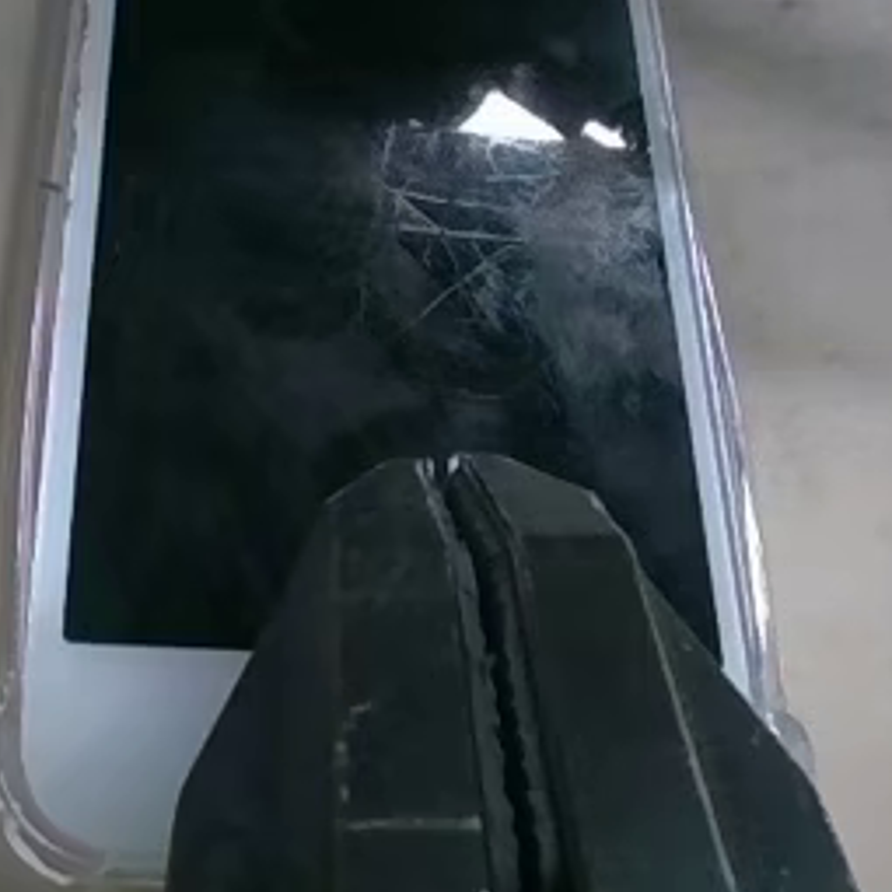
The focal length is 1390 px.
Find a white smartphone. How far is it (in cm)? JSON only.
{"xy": [379, 225], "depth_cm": 11.9}
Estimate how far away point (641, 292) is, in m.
0.120
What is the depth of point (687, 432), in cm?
11.3
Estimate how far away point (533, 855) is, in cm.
6.1
